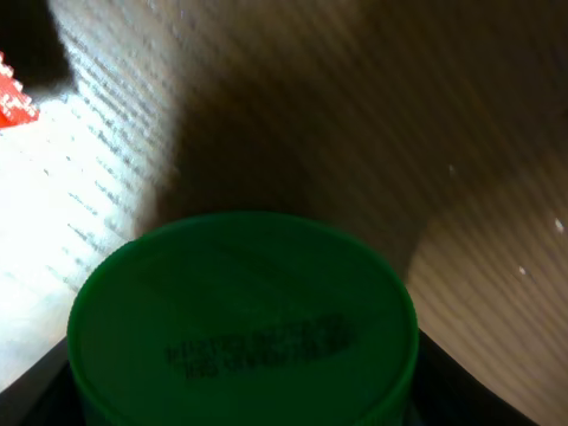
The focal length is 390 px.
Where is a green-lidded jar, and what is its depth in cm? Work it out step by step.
Pixel: (244, 317)
Endpoints: (70, 318), (415, 318)
Span in the image = 415 − 70 = 345 px
Physical span ≈ 6.5 cm
Distance from the camera = focal length × physical span ÷ span in the image = 390 × 6.5 ÷ 345 = 7.3 cm
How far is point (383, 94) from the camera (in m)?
0.093
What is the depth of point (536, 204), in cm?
11.2
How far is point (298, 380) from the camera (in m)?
0.063
